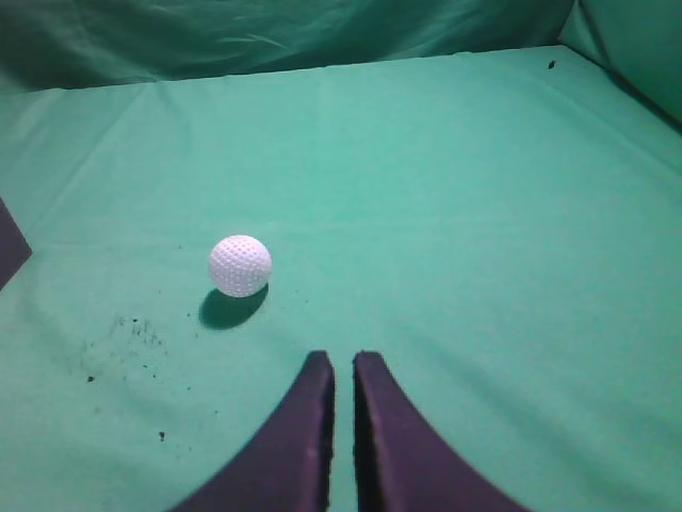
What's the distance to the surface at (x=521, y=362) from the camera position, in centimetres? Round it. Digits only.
28
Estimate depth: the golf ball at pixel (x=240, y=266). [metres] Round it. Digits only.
0.32
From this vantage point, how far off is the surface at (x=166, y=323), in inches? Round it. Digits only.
13
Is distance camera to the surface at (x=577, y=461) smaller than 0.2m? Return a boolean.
false
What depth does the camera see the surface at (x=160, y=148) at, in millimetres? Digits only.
543
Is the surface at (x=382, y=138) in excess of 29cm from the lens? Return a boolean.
true
